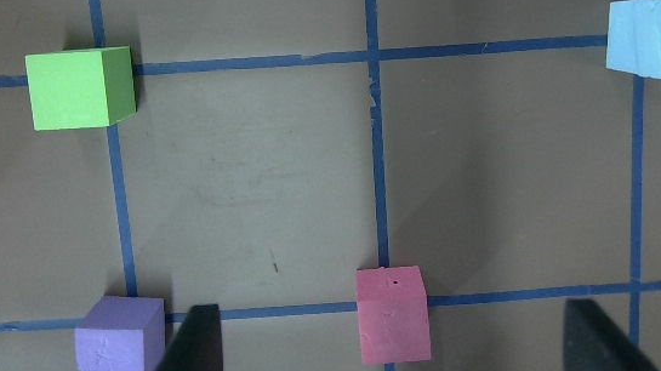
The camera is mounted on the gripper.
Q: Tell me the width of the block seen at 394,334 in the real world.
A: About 2.3 in
